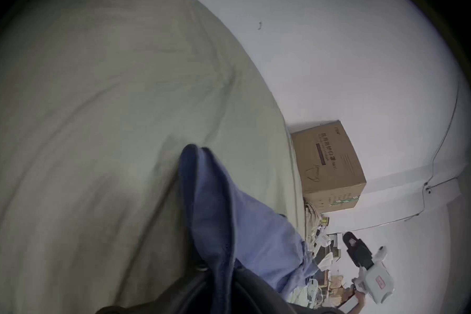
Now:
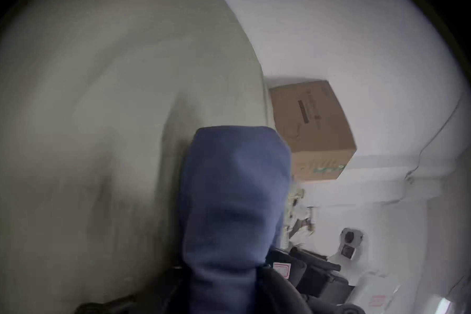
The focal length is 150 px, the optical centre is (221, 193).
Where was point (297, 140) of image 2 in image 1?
[316, 180]
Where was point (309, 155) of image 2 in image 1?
[326, 192]
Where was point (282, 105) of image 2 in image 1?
[303, 149]
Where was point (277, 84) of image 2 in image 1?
[298, 130]
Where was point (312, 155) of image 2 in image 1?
[328, 192]
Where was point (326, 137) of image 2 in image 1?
[340, 176]
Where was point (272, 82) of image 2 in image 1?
[294, 128]
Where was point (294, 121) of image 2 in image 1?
[314, 164]
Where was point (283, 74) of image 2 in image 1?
[302, 120]
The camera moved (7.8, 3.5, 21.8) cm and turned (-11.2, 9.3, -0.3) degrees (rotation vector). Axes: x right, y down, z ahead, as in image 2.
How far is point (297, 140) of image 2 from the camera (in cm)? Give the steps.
In image 1: (316, 180)
Lens distortion: too large to triangulate
Estimated depth ≈ 76.0 cm
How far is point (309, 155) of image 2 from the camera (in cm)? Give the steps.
In image 1: (326, 192)
Lens distortion: too large to triangulate
Estimated depth ≈ 74.3 cm
